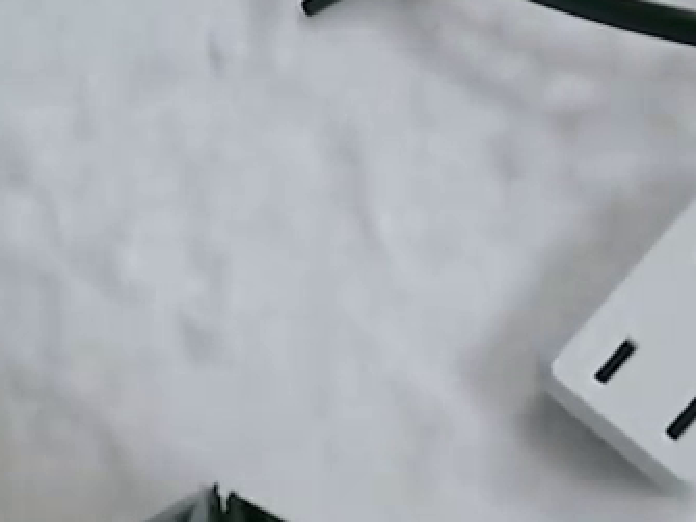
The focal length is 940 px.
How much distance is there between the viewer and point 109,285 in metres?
0.167

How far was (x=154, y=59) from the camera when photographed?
0.580ft

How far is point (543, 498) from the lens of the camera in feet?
0.465

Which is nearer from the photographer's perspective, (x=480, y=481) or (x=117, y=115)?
(x=480, y=481)

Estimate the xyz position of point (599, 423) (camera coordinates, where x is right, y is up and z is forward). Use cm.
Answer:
(3.5, -2.3, 13.6)

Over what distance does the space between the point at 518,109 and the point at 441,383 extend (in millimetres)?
46

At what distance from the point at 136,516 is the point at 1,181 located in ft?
0.230

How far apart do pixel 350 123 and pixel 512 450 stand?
2.39 inches

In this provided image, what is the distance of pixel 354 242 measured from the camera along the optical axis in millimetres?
159

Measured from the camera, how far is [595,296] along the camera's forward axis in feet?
0.485

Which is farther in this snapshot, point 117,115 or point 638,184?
point 117,115

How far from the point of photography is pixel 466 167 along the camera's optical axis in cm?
15.8

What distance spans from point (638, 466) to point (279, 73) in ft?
0.289

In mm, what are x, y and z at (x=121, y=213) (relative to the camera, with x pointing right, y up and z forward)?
(-41, 9, 170)

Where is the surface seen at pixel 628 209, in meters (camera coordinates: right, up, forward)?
(0.042, 0.008, 0.150)

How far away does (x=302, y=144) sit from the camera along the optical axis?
165 mm

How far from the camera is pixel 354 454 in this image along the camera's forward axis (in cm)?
14.9

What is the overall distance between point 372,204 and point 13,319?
0.228 ft

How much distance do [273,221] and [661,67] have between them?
0.214ft

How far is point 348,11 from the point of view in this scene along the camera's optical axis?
0.557ft

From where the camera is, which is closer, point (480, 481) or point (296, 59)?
point (480, 481)
